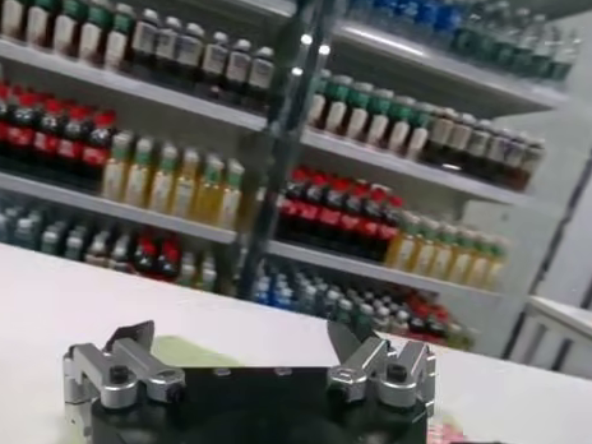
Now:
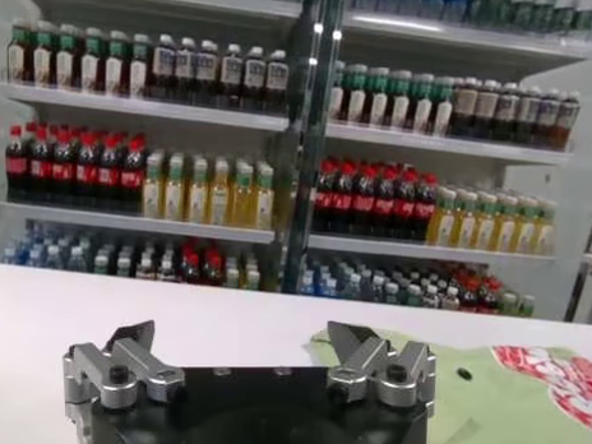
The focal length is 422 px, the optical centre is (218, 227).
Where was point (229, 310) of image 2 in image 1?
[174, 310]
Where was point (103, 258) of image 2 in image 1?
[53, 235]
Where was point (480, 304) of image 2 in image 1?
[427, 331]
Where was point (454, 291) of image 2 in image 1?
[404, 315]
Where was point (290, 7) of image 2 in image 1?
[284, 5]
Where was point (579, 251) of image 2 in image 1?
[524, 292]
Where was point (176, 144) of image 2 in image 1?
[147, 127]
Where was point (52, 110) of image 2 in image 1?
[19, 69]
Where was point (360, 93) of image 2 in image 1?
[341, 105]
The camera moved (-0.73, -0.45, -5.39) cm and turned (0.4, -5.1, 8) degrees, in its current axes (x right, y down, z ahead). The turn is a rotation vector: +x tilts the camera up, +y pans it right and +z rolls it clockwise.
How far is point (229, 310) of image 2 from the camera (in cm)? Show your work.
In image 1: (174, 310)
Lens distortion: small
Without the rotation = (174, 310) rotated by (-0.4, 5.1, -8) degrees = (224, 315)
Shift in x = 224 - 229 = -5 px, too small to triangulate
Estimated depth ≈ 57.4 cm
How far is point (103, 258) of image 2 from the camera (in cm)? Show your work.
In image 1: (53, 235)
Lens distortion: small
Without the rotation = (53, 235) rotated by (-0.4, 5.1, -8) degrees = (98, 257)
Shift in x = 98 - 103 = -5 px, too small to triangulate
Estimated depth ≈ 137.5 cm
